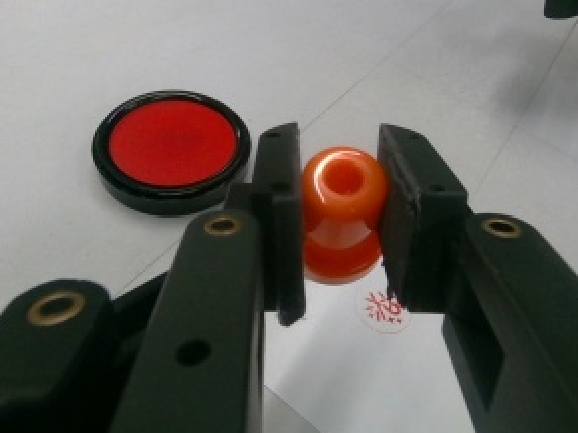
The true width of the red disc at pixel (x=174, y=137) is 5 cm.
